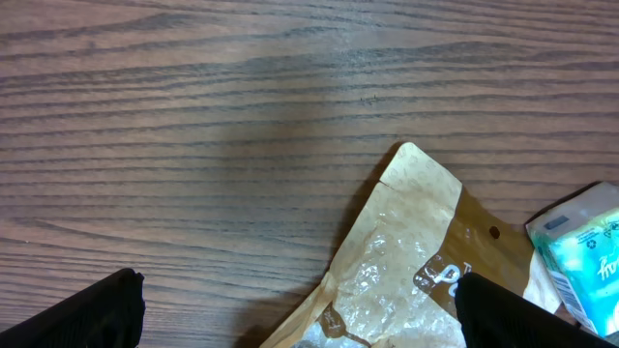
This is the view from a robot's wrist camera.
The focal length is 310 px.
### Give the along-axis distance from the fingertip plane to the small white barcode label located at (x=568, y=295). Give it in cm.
Something like 6.6 cm.

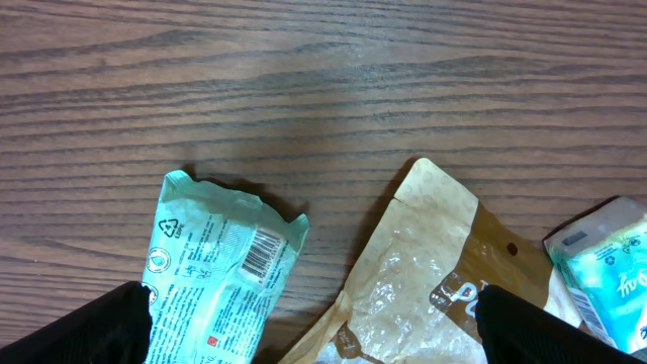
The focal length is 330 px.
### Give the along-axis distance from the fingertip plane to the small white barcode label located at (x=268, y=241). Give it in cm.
Something like 6.8 cm.

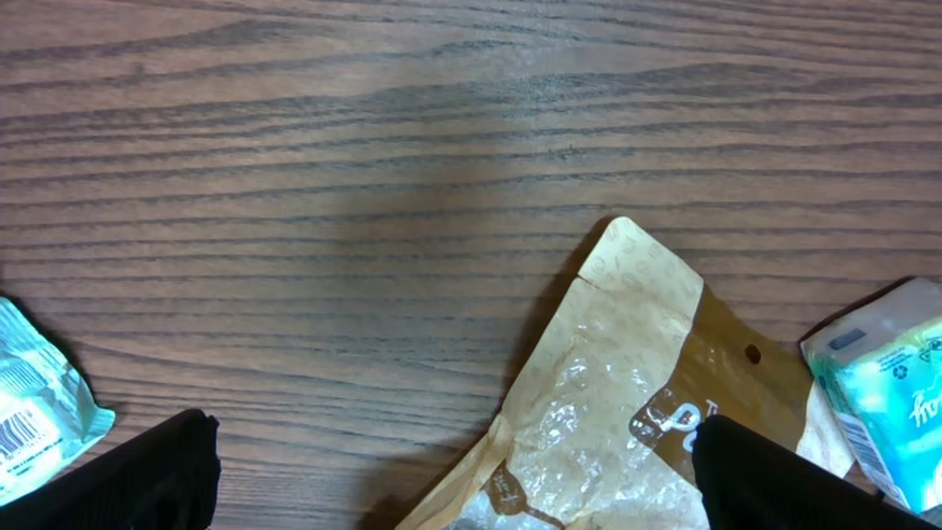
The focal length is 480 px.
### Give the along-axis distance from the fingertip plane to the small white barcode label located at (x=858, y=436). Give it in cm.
Something like 6.7 cm.

